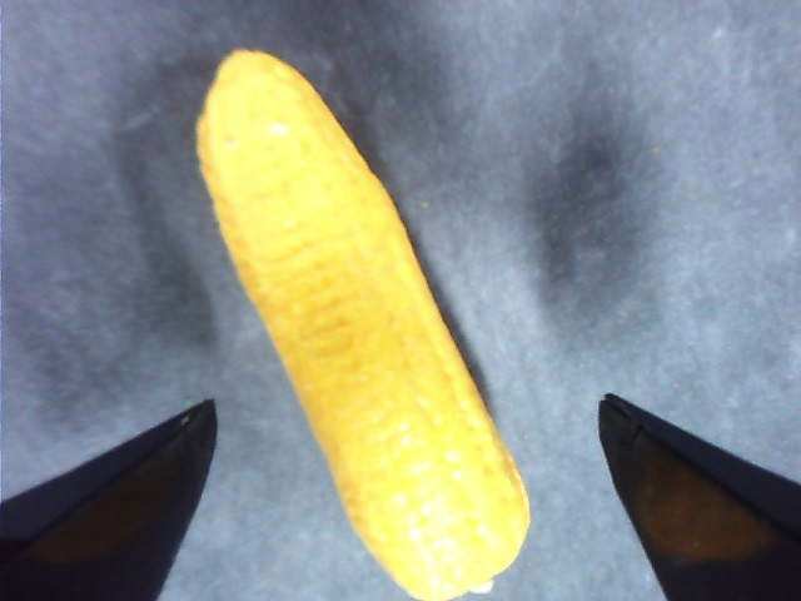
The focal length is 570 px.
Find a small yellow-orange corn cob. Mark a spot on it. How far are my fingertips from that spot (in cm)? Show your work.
Where the fingertips would meet: pixel (409, 416), depth: about 13.3 cm
Small yellow-orange corn cob: pixel (363, 338), depth: about 12.5 cm
Forward = object depth - fingertip depth = 12.5 - 13.3 = -0.8 cm
Right of the fingertips: about -1.0 cm
Down from the fingertips: about -1.9 cm
Straight-line distance = sqrt(forward^2 + right^2 + down^2) = sqrt((-0.8)^2 + (-1.0)^2 + (-1.9)^2) = 2.3 cm
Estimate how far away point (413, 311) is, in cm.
13.0
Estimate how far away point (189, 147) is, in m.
0.148
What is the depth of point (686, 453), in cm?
9.1
